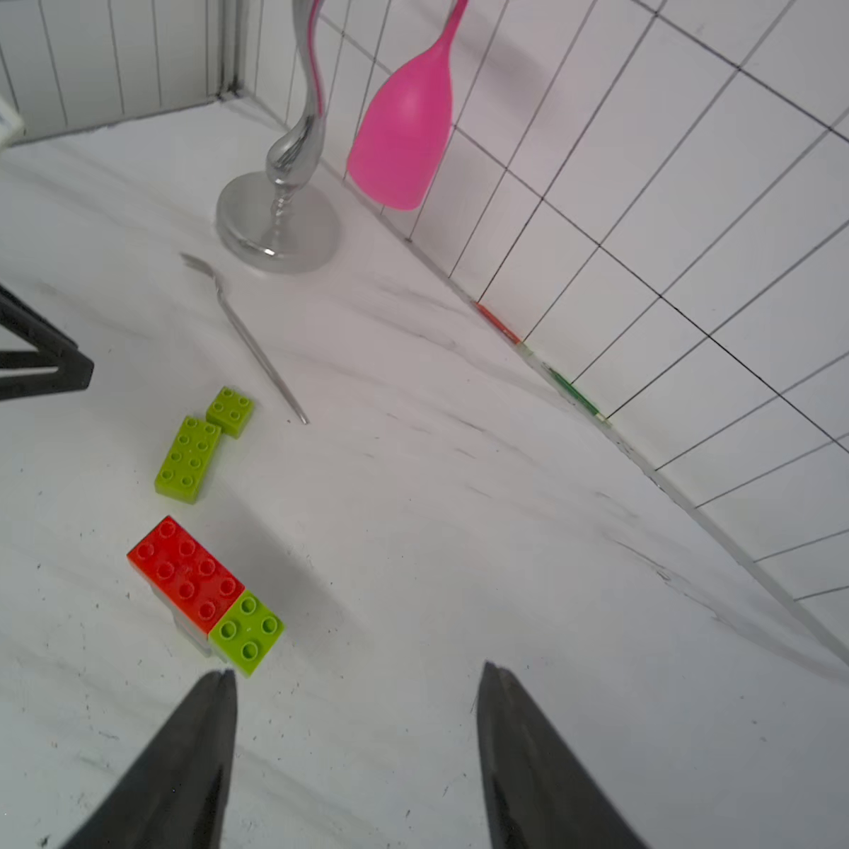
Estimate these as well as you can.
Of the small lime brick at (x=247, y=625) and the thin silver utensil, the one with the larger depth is the thin silver utensil.
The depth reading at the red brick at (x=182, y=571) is 27.6cm.
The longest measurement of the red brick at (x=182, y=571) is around 6.3cm.
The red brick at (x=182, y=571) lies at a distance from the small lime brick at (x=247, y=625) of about 4.8cm.
